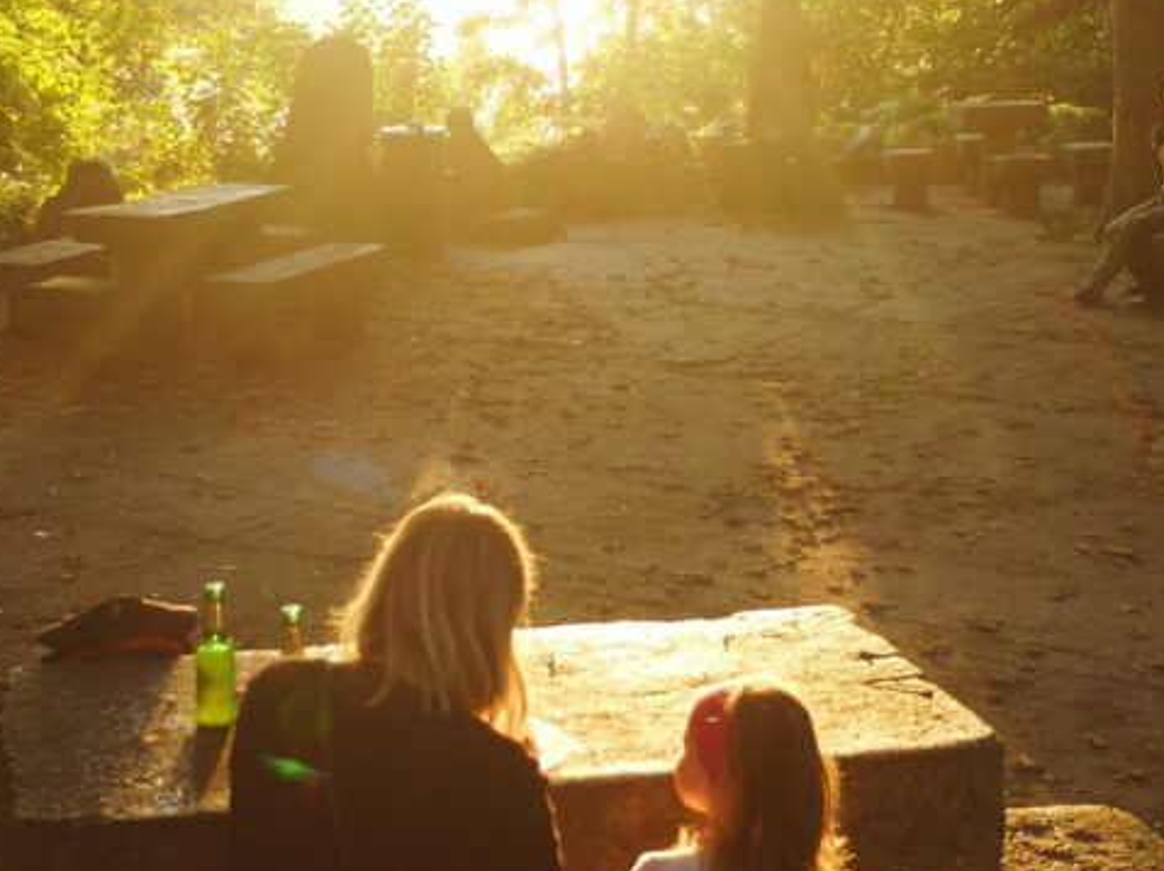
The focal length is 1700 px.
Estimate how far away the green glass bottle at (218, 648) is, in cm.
420.3
